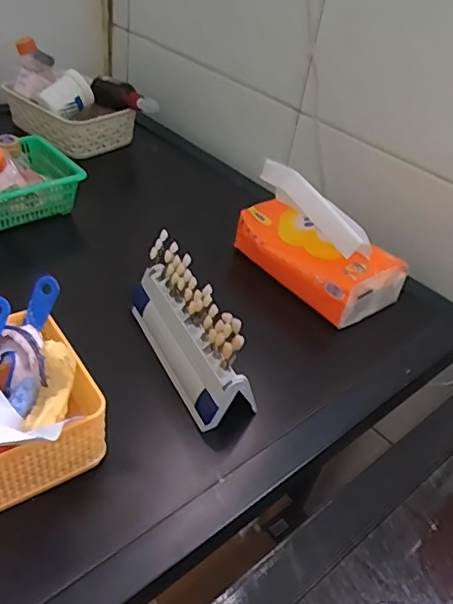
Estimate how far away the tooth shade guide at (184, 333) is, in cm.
49.8
